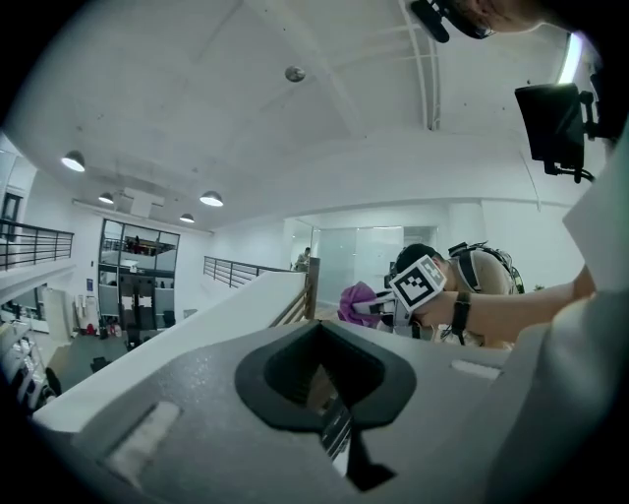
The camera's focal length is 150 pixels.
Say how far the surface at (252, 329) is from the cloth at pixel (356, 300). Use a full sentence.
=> The distance of the surface at (252, 329) from the cloth at pixel (356, 300) is about 183 centimeters.
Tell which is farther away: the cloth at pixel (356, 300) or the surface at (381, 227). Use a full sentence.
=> Between the surface at (381, 227) and the cloth at pixel (356, 300), the one that lies farther from the camera is the surface at (381, 227).
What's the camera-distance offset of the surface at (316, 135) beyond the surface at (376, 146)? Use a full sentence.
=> How much farther the surface at (316, 135) is than the surface at (376, 146) from the camera: 37 centimeters.
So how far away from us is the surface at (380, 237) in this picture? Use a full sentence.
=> The z-distance from the camera to the surface at (380, 237) is 375 centimeters.
